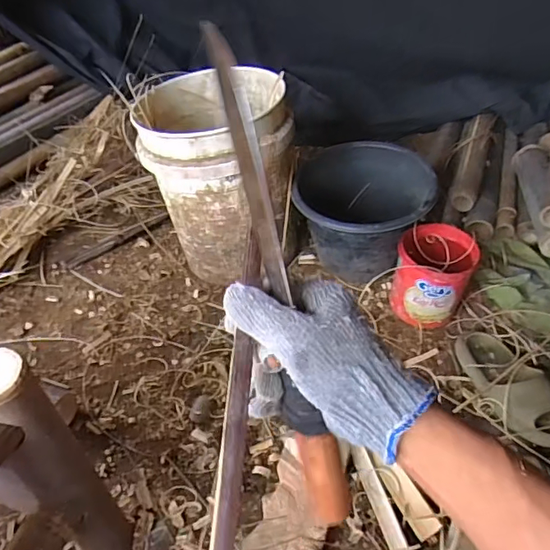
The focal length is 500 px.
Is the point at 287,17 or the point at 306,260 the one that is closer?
the point at 306,260

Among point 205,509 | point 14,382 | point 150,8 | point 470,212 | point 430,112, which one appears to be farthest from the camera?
point 150,8

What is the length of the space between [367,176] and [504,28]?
21.15 inches

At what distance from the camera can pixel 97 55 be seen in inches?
61.04

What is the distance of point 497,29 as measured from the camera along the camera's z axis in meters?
1.23

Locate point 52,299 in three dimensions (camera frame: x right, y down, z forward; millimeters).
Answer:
(-498, 54, 1108)

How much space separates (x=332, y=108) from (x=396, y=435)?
4.593ft

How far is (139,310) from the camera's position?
41.66 inches

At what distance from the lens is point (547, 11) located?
1183mm

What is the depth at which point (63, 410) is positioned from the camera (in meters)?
0.86

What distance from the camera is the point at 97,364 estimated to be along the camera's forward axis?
96.0cm

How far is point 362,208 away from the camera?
1141 mm

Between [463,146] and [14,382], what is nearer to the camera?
[14,382]

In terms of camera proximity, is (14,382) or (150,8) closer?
(14,382)

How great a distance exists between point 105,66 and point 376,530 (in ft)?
4.87

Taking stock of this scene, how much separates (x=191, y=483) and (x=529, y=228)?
2.803 ft

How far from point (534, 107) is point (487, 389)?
817mm

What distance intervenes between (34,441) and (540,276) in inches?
37.21

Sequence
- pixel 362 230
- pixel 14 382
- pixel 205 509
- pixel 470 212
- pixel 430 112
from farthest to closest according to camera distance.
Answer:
pixel 430 112, pixel 470 212, pixel 362 230, pixel 205 509, pixel 14 382

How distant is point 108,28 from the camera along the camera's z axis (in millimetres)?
1580

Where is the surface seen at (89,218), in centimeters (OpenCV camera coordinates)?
(-47.2, -14.3, 126.2)

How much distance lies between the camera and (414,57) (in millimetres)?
1338

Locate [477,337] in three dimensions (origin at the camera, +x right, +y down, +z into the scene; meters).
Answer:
(0.371, 0.115, 0.908)
